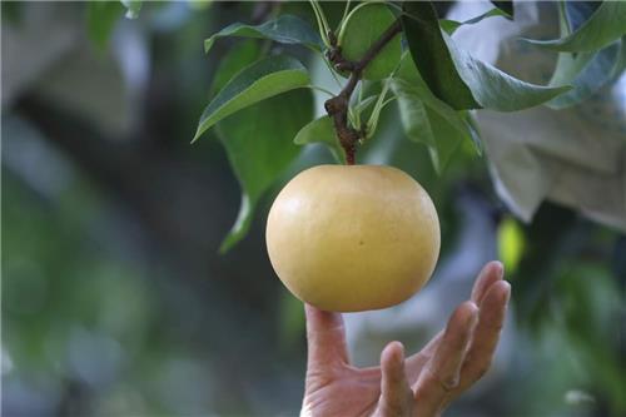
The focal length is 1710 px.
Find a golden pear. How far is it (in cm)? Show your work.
Position in the image: (353, 237)
Edge pixels: (266, 234), (440, 238)
Span in the image = sqrt((440 - 266)^2 + (238 - 234)^2) = 174 px
Real span: about 8.7 cm
Distance from the camera = focal length * real span / span in the image = 1710 * 8.7 / 174 = 85.5 cm
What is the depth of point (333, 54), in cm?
89.1
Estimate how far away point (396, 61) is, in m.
0.90
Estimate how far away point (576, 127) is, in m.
1.15
